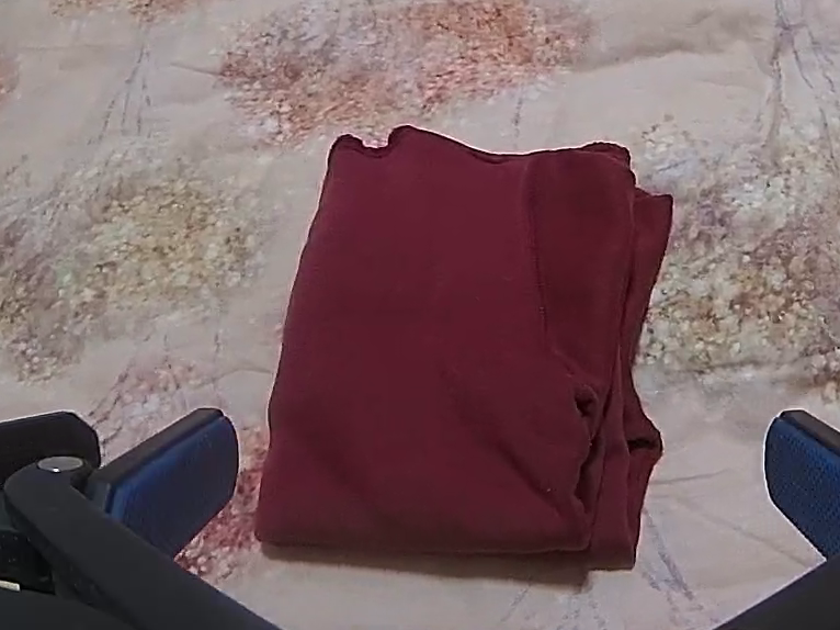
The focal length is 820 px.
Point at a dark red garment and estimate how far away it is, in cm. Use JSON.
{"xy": [451, 393], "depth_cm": 43.9}
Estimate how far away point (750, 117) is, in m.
0.537
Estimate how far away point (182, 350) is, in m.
0.529
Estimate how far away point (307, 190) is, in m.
0.591
